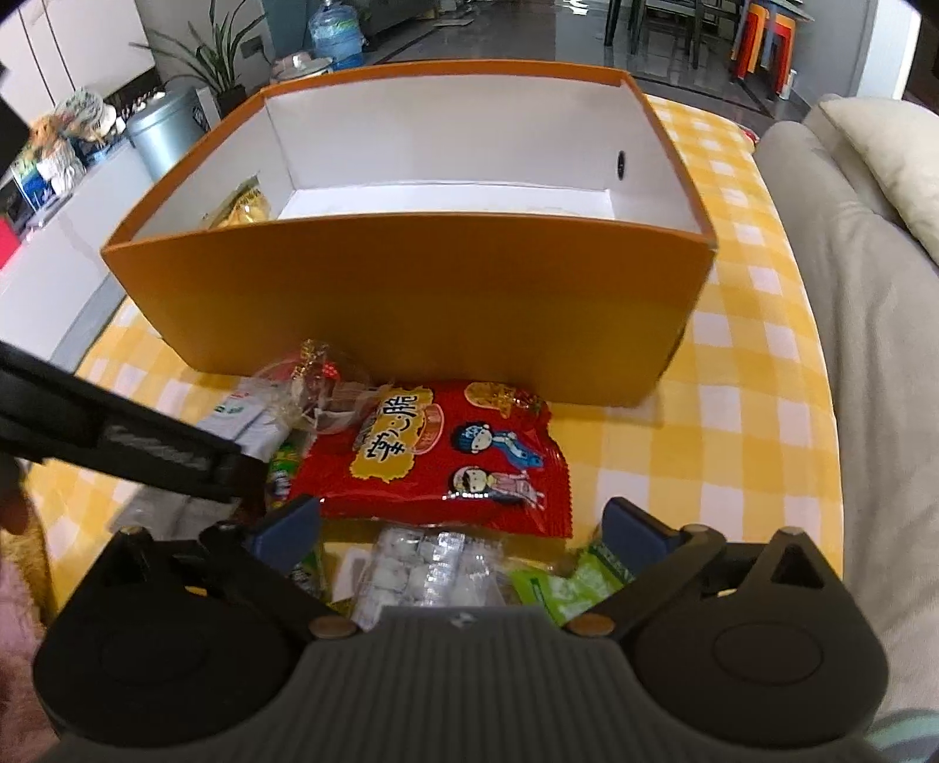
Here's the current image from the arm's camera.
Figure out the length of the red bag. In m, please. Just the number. 0.11
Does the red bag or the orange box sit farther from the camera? red bag
